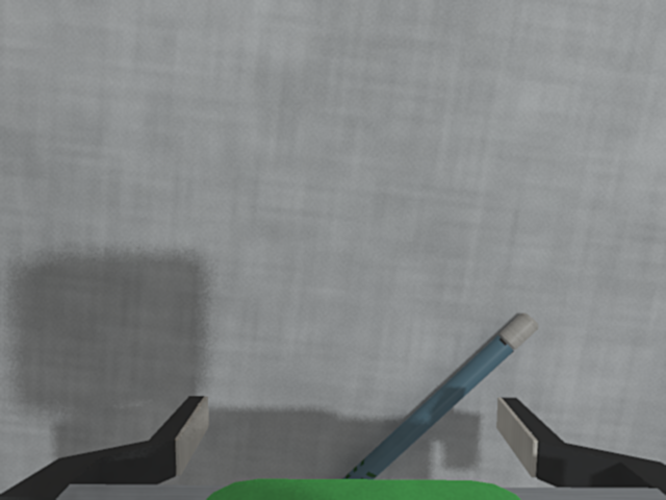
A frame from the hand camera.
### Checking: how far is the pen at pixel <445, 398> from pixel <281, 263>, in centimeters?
Roughly 8.8 cm.

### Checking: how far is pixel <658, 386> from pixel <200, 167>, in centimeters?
Roughly 21.7 cm.

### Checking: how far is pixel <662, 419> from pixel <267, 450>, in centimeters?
Roughly 17.5 cm.

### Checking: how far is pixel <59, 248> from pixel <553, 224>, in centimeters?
Roughly 20.3 cm.

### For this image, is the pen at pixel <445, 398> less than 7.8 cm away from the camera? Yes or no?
No.

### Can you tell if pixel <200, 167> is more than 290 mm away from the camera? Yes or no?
No.

